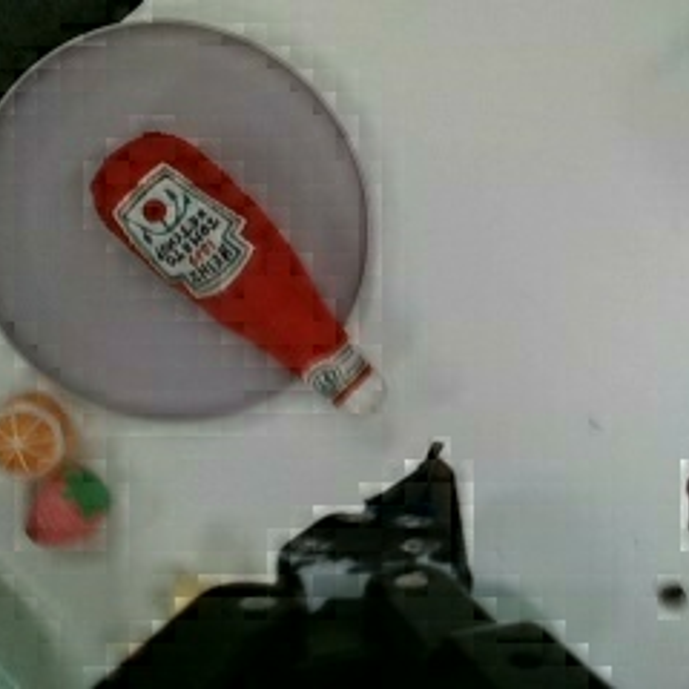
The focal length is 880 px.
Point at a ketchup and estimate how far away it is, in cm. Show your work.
Location: (222, 271)
Edge pixels: (118, 152), (374, 408)
Apparent size = √((374 − 118)² + (408 − 152)²) = 362 px
True size ≈ 20.8 cm
Distance = focal length × true size ÷ apparent size = 880 × 20.8 ÷ 362 = 50.6 cm
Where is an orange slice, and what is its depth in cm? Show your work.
Location: (24, 434)
Edge pixels: (1, 466), (58, 409)
Apparent size = √((58 − 1)² + (466 − 409)²) = 81 px
True size ≈ 4.7 cm
Distance = focal length × true size ÷ apparent size = 880 × 4.7 ÷ 81 = 51.1 cm
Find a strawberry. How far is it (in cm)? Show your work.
Location: (64, 506)
Edge pixels: (68, 469), (68, 544)
Apparent size = 544 − 469 = 75 px
True size ≈ 4.5 cm
Distance = focal length × true size ÷ apparent size = 880 × 4.5 ÷ 75 = 52.8 cm
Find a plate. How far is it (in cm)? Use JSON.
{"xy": [44, 288], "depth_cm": 52.1}
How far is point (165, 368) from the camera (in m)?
0.535
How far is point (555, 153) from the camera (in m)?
0.532
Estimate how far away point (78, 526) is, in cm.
53.3
